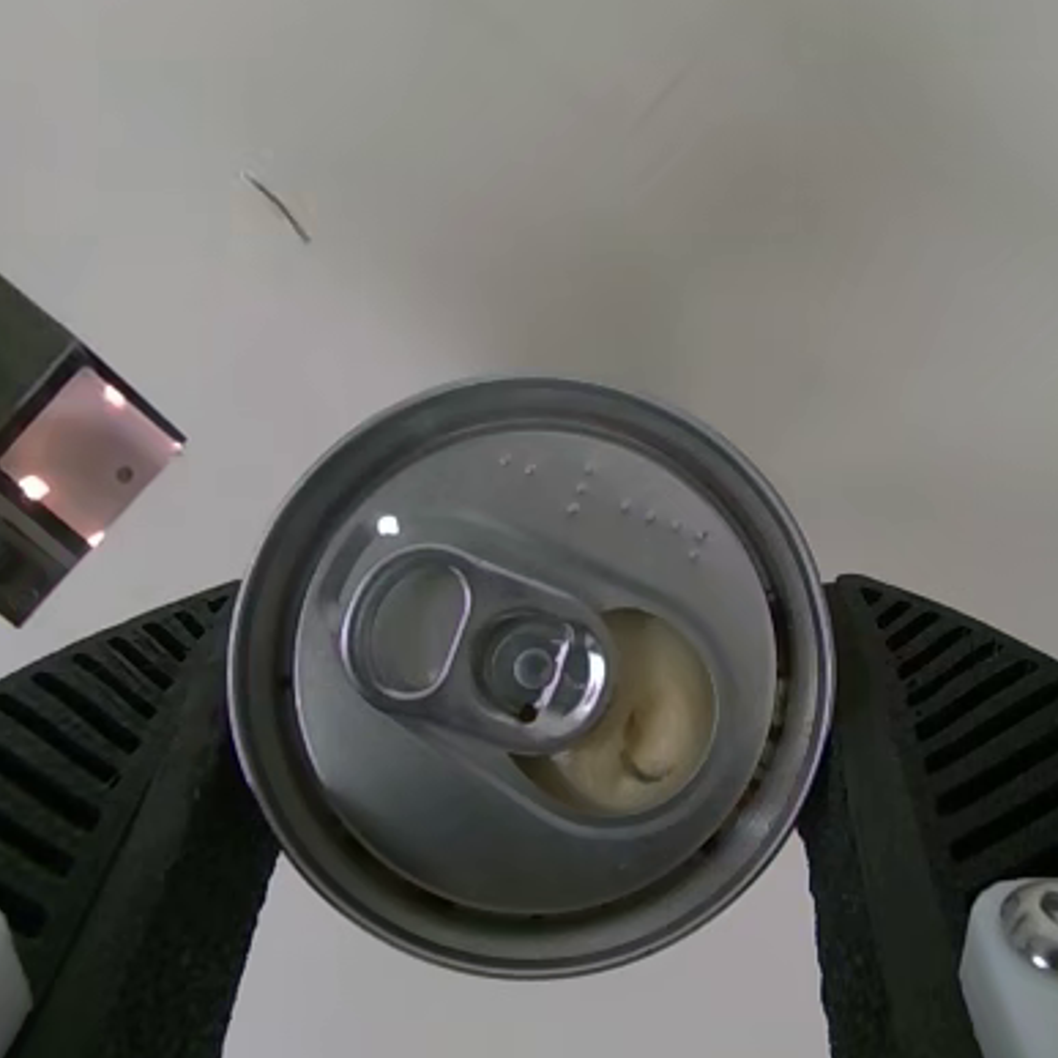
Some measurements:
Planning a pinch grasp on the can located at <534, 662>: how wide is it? Around 5 cm across.
